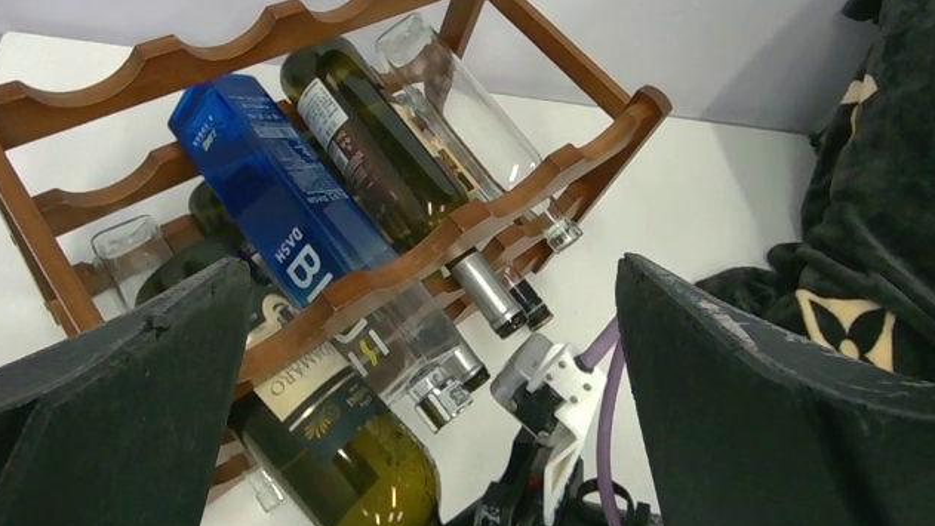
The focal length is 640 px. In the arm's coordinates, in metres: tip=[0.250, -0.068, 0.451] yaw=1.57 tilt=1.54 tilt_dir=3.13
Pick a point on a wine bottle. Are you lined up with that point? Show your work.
Wine bottle: at (409, 194)
Going straight down, the gripper lands at: (313, 504)
Error right in the image ≈ 0.047 m
Error up in the image ≈ 0.215 m
Image right, in the arm's axes = (cos(yaw), sin(yaw)) = (cos(1.57), sin(1.57)) = (0.001, 1.000)
Image up, in the arm's axes = (-sin(yaw), cos(yaw)) = (-1.000, 0.001)
Move = error right * image right + error up * image up = 0.047 * (0.001, 1.000) + 0.215 * (-1.000, 0.001) = (-0.215, 0.047) m
Target = tip + move = (0.250, -0.068) + (-0.215, 0.047) = (0.035, -0.021) m
Length of the move = sqrt((-0.215)^2 + 0.047^2) = 0.220 m
Lined up (within 0.02 m)? 0.220 >= 0.02, so no
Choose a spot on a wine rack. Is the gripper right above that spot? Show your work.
Wine rack: at (8, 114)
Going straight down, the gripper lands at: (313, 504)
Error right in the image ≈ -0.198 m
Error up in the image ≈ 0.176 m
Image right, in the arm's axes = (cos(yaw), sin(yaw)) = (cos(1.57), sin(1.57)) = (0.001, 1.000)
Image up, in the arm's axes = (-sin(yaw), cos(yaw)) = (-1.000, 0.001)
Move = error right * image right + error up * image up = -0.198 * (0.001, 1.000) + 0.176 * (-1.000, 0.001) = (-0.176, -0.198) m
Target = tip + move = (0.250, -0.068) + (-0.176, -0.198) = (0.074, -0.266) m
Length of the move = sqrt((-0.176)^2 + (-0.198)^2) = 0.265 m
Lined up (within 0.02 m)? 0.265 >= 0.02, so no
